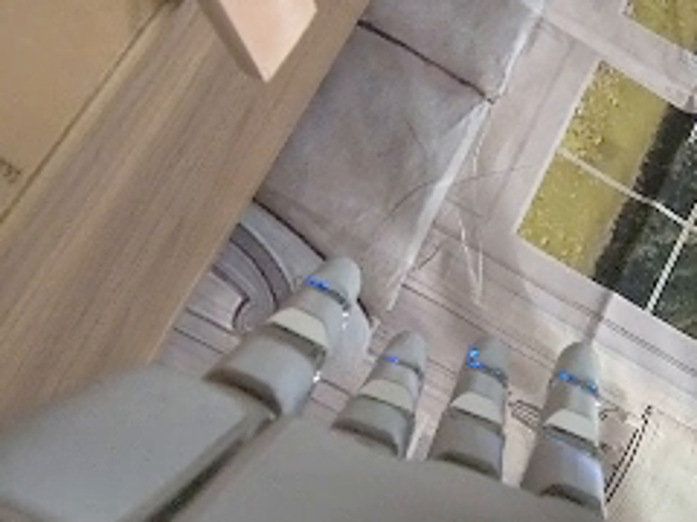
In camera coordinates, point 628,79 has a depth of 511 millimeters.
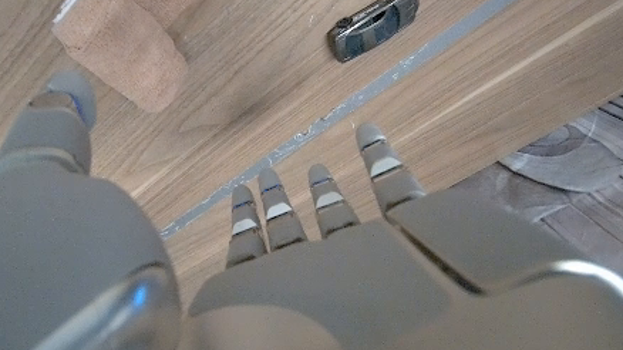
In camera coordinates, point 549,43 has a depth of 389 millimeters.
